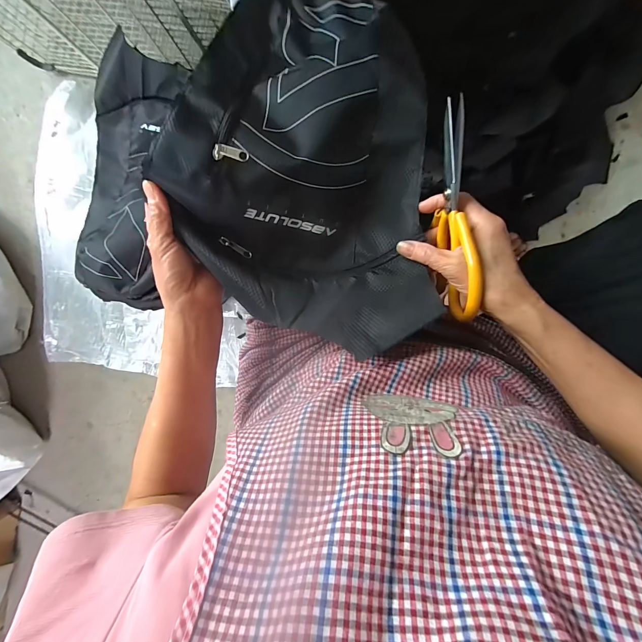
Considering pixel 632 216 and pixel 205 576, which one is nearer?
pixel 205 576

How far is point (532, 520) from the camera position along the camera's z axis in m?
0.164

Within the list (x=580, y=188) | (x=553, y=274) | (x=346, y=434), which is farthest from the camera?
(x=580, y=188)

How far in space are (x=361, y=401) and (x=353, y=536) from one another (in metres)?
0.097

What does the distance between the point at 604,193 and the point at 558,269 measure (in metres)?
0.434

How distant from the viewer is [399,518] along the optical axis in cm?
16.2

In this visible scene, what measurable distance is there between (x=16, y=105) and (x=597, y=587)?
1.353 meters

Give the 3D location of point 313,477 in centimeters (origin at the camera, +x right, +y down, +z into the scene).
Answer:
(-0.4, 9.0, 18.6)

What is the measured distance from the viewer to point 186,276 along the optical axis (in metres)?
0.289

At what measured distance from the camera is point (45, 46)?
2.464ft

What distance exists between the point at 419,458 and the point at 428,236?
0.243 metres

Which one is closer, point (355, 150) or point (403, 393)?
point (403, 393)

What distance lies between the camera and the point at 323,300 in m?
0.307

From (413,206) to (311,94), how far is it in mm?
149

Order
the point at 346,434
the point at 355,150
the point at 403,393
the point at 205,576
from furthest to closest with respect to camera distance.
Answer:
the point at 355,150 → the point at 403,393 → the point at 346,434 → the point at 205,576

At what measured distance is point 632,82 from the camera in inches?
22.93

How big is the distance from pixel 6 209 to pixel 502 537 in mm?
1302

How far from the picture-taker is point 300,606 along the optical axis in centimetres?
13.6

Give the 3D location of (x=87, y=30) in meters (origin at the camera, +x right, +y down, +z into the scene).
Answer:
(-0.472, -0.588, 0.601)

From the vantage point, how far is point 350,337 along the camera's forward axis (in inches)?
10.69

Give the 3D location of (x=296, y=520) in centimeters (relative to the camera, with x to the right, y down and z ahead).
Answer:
(-1.3, 10.5, 17.1)

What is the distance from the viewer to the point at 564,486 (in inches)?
6.66

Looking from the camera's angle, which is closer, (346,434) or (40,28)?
(346,434)
